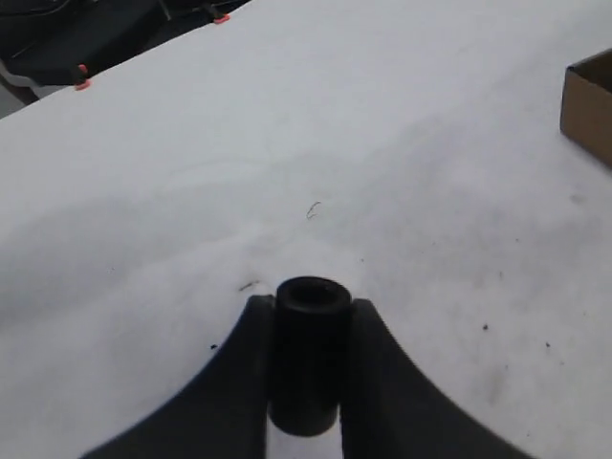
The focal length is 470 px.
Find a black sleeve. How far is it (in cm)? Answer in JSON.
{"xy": [308, 368], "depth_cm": 10.6}
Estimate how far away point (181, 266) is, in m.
0.327
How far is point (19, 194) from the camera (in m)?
0.444
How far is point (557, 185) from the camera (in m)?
0.294
